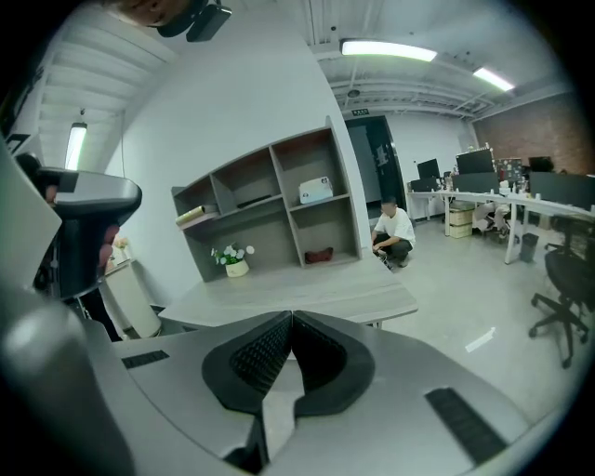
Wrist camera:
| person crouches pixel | 392,233 |
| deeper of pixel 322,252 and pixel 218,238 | pixel 218,238 |
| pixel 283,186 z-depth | 0.528 m |
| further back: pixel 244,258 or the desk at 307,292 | pixel 244,258 |
